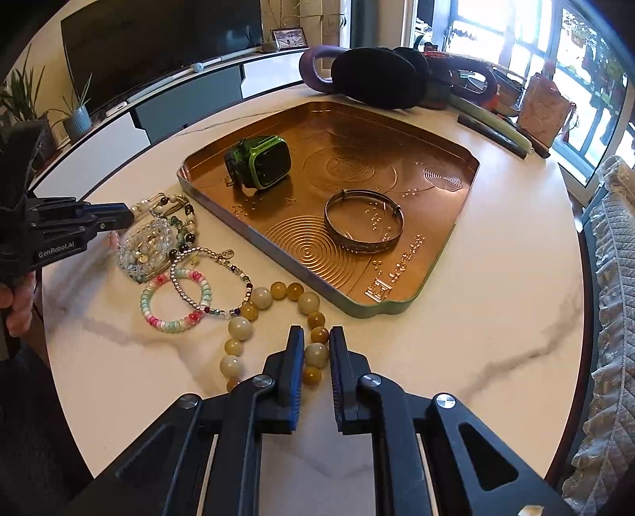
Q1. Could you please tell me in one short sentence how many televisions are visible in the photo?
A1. There is one television.

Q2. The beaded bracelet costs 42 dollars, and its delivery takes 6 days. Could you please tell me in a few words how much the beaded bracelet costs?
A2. 42 dollars

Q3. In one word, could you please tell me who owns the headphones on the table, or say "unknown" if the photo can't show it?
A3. Unknown

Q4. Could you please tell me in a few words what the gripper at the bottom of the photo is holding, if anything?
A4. Nothing between its jaws

Q5. Which is more close to camera, the spot at (385, 114) or the copper tray at (445, 222)?
A5. The copper tray at (445, 222).

